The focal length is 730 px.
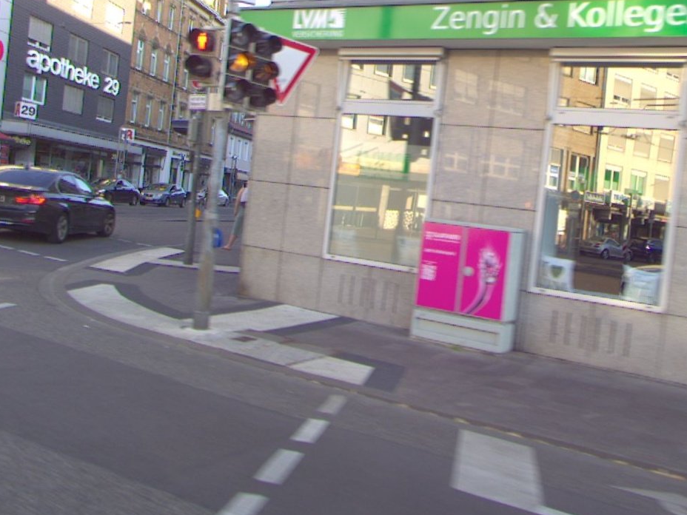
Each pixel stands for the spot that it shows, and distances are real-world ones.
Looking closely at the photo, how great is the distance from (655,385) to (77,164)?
4854 cm

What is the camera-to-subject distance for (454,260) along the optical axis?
8.07 metres

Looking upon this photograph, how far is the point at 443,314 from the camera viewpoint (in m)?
8.12

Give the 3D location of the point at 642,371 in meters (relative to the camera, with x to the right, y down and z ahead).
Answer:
(3.06, 1.13, 7.20)

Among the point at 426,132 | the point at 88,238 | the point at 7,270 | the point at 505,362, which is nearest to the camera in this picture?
the point at 505,362

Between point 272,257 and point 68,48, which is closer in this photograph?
point 272,257

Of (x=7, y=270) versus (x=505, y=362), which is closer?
(x=505, y=362)

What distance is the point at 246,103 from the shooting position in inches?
300

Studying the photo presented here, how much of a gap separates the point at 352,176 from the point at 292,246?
1.17 m

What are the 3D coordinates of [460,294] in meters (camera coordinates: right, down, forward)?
(1.30, 0.40, 7.99)

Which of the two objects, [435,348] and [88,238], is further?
[88,238]

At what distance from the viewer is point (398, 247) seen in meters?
8.86

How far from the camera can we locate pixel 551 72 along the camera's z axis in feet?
25.5

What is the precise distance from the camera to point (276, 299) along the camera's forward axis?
9.92 meters

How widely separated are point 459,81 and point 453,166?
0.96 meters

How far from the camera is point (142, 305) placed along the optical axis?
9.17 metres

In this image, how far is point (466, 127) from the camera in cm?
832

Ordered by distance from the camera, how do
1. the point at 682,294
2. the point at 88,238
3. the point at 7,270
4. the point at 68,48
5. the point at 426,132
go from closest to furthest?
the point at 682,294, the point at 7,270, the point at 426,132, the point at 88,238, the point at 68,48

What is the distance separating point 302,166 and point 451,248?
2561 mm

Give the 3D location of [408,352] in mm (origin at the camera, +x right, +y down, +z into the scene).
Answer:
(690, 960, 7671)

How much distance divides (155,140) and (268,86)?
53.7 m

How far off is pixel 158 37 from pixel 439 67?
52776mm

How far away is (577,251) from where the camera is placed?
40.7 feet
